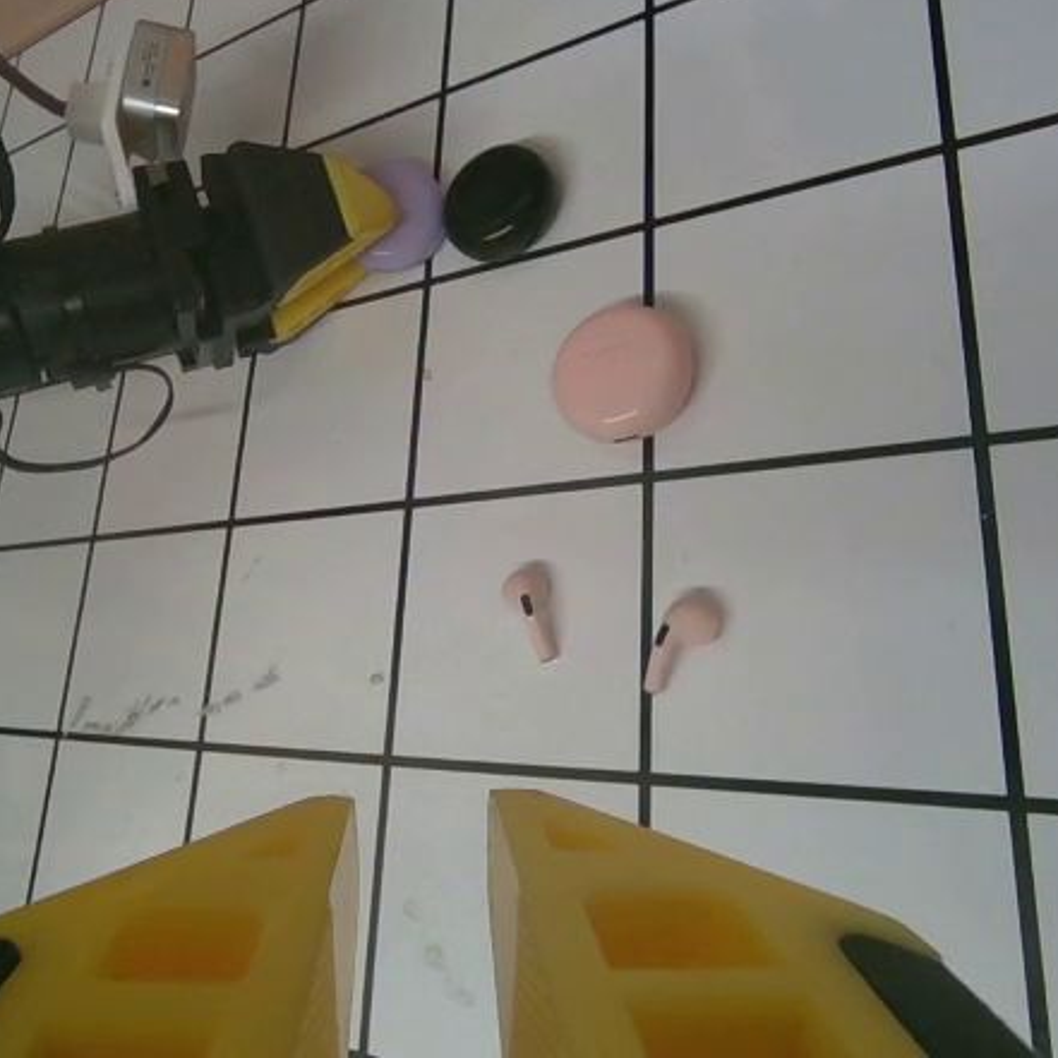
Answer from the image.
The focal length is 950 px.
Edge to edge, how wide is the pale pink charging case at pixel 624,368? I need it in cm. Leave out the unit.

4.9

Depth of the pale pink charging case at pixel 624,368 from the viewer? I need it in cm. Leave out the unit.

32.2

